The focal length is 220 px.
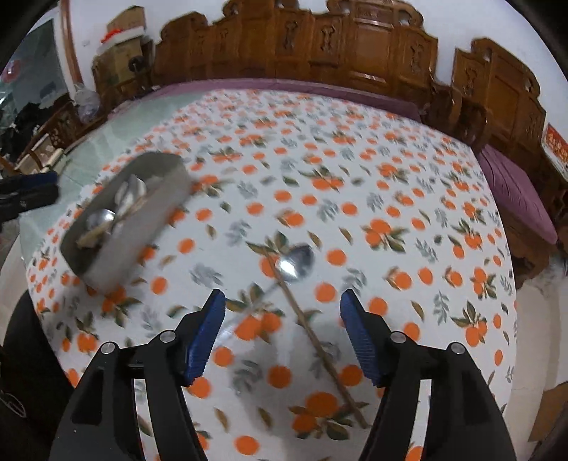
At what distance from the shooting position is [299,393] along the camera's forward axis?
15.0 cm

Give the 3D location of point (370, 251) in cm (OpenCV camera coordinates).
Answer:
(9.7, 1.3, 22.9)

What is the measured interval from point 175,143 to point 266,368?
442mm

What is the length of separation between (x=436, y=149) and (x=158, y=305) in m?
0.58

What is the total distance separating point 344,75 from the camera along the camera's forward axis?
88.8 centimetres

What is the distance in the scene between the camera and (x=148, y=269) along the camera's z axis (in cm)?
22.2

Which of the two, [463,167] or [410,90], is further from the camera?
[410,90]

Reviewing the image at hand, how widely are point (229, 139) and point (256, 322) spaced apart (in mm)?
335

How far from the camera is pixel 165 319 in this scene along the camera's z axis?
18.9 centimetres

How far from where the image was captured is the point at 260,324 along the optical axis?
0.617 feet

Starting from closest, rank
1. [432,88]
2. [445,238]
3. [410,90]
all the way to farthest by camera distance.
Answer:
[445,238] → [432,88] → [410,90]

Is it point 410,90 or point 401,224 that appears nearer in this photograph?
point 401,224

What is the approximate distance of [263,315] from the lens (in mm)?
193

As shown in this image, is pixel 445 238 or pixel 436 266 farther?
pixel 445 238

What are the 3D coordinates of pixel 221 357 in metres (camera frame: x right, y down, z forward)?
(-0.054, 0.106, 0.169)

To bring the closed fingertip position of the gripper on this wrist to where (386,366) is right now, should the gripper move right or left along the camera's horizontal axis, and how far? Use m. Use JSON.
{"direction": "right", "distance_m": 0.035}

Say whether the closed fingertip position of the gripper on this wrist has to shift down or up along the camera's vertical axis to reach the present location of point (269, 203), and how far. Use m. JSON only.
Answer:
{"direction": "up", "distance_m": 0.083}

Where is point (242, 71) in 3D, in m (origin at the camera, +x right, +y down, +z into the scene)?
(-0.258, -1.078, 1.080)

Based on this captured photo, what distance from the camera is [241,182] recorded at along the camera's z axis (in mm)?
300

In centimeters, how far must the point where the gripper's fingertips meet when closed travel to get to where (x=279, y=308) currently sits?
7.3

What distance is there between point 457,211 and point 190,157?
1.515 feet

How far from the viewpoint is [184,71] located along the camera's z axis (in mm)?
1197

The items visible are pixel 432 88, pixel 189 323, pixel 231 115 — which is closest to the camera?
pixel 189 323

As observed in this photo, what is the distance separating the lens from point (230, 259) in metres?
0.23

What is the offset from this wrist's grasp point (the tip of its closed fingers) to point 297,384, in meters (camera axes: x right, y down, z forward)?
(0.012, 0.086, 0.026)

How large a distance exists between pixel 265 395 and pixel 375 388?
9.6 cm

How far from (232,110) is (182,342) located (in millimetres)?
554
